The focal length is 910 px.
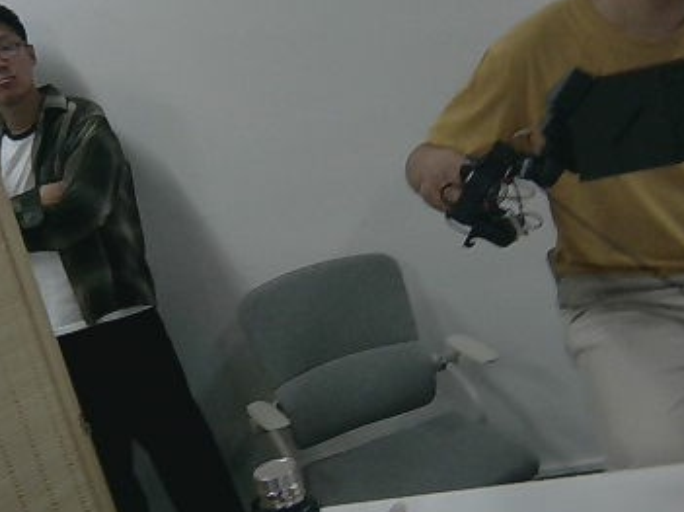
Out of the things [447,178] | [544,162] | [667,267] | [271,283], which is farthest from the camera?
[271,283]

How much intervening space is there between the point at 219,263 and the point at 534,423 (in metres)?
0.987

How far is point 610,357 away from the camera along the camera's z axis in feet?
4.936

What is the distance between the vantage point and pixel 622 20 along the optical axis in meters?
1.362

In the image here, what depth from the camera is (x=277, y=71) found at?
242.5 centimetres

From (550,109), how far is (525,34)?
38.1 cm

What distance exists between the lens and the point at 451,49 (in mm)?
2379

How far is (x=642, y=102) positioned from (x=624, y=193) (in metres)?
0.425

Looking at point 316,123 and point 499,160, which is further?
point 316,123

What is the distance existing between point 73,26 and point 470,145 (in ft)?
4.702

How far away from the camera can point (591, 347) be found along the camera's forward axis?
5.058 feet

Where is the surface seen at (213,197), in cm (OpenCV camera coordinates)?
(-36.1, -16.5, 252.8)

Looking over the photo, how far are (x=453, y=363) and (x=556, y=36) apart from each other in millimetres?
1162

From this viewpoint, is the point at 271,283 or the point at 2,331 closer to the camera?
the point at 2,331

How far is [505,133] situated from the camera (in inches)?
57.56

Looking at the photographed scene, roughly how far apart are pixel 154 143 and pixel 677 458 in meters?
1.607

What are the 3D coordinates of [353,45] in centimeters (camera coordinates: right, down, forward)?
(2.8, -54.9, 239.4)

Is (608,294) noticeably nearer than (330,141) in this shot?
Yes

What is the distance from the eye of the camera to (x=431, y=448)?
216.6 cm

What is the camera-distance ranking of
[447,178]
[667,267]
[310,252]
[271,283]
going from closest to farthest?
1. [447,178]
2. [667,267]
3. [271,283]
4. [310,252]

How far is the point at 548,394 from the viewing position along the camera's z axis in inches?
100.97

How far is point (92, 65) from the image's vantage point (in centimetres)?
246.3

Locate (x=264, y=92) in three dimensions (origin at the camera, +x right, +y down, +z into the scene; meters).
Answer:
(-0.210, -0.442, 2.442)
